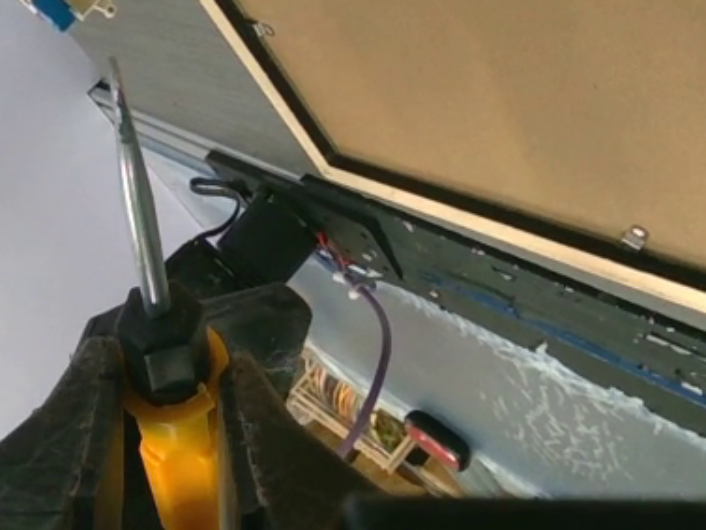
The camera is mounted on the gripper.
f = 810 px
Q: What's the camera's distance to pixel <218, 109>? A rough figure will do.
A: Roughly 59 centimeters.
Q: Between pixel <364, 118> and pixel <416, 336>, what's the distance? A rough figure will do.
A: Roughly 33 centimeters in a straight line.
Q: Tell me: pixel <191, 407> or pixel <416, 336>, which is nearer the camera?
A: I'd say pixel <191, 407>.
Q: Taking 21 centimeters as the threshold, is pixel <364, 118> beyond it from the camera?
A: Yes
Q: Let me know the depth of pixel <8, 336>. A rough figure will do.
A: It's roughly 84 centimeters from the lens.
Q: Which of pixel <36, 58> and pixel <339, 30> is the camera farther from?
A: It would be pixel <36, 58>.
